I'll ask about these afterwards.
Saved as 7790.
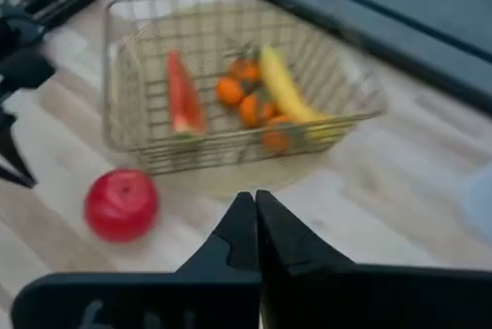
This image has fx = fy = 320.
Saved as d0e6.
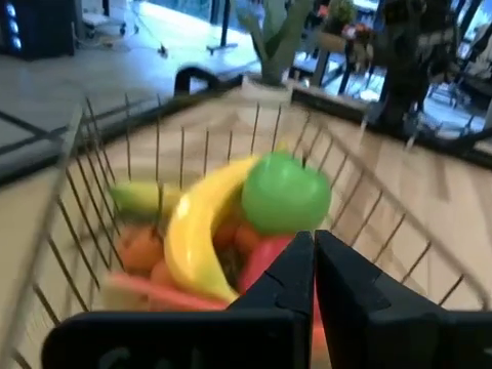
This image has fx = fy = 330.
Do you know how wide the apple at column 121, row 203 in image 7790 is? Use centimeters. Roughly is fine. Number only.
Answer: 7
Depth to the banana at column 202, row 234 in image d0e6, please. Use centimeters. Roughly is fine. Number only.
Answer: 25
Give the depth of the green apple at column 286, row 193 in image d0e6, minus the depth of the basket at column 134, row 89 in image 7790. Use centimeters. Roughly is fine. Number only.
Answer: -21
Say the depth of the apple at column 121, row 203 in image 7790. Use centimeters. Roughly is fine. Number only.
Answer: 33
